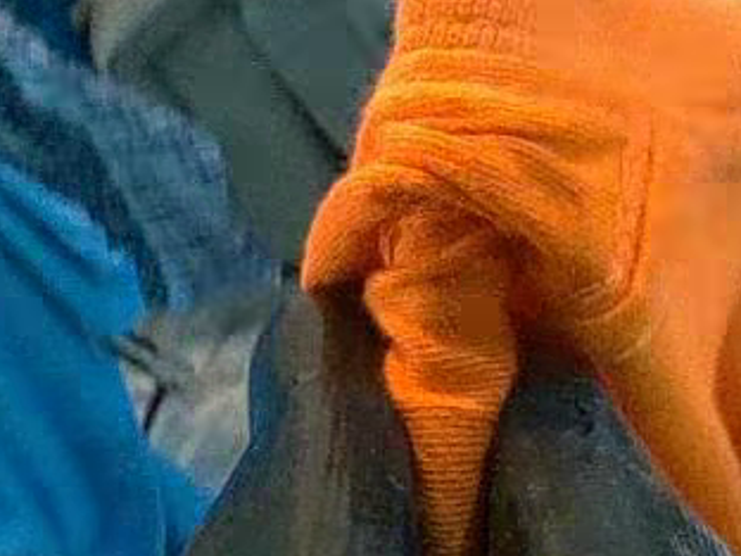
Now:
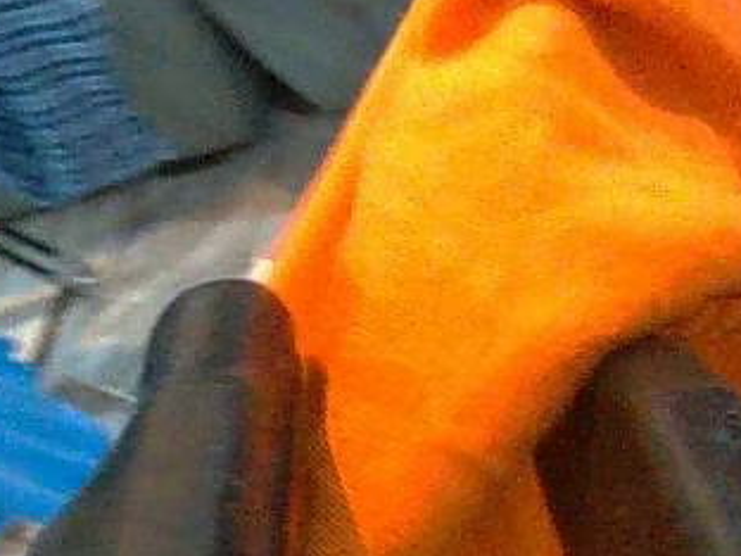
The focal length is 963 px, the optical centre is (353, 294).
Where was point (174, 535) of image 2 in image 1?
on the gripper
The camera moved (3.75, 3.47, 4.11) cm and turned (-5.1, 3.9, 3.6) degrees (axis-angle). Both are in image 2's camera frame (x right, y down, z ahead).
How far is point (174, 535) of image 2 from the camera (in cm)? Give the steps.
Match in image 1: it moves with the camera, so can't triangulate
Estimated depth ≈ 6.0 cm
